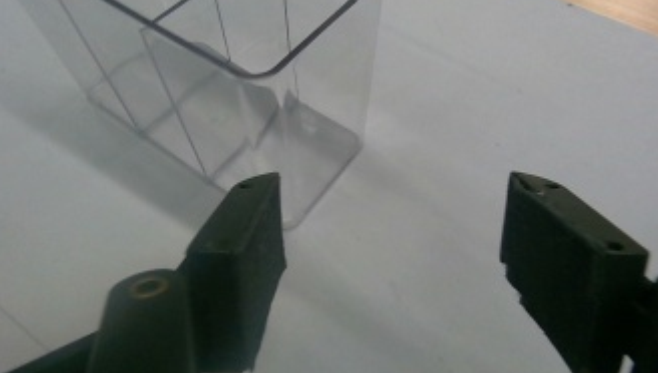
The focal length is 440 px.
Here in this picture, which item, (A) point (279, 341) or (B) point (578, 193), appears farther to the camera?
(B) point (578, 193)

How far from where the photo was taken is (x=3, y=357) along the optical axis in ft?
0.510

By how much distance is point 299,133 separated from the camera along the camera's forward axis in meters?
0.140

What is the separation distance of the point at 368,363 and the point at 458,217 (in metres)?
0.070

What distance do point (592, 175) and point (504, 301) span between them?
0.078 meters

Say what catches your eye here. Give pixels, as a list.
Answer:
- organiser [233,51]

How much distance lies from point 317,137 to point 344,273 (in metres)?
0.054

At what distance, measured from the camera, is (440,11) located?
25.0 centimetres

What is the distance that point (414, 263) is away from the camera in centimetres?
17.1

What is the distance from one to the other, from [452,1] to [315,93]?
0.168 meters

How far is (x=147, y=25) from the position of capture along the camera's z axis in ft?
0.373

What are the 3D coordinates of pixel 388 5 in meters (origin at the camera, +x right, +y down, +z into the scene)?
(0.035, -0.107, 0.254)

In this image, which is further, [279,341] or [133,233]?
[133,233]

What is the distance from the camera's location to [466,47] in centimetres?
23.5

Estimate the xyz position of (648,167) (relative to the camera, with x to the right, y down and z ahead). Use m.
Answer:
(0.150, -0.009, 0.194)

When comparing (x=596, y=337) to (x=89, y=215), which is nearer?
(x=596, y=337)

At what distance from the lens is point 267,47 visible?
23.2 centimetres

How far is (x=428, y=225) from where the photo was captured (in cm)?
18.0
